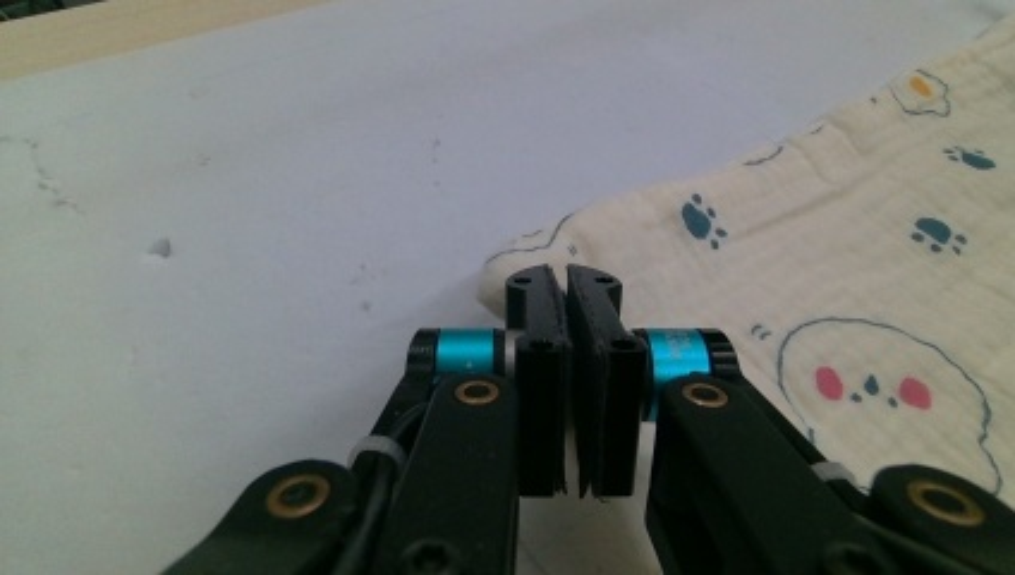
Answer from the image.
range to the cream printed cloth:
15.5 cm
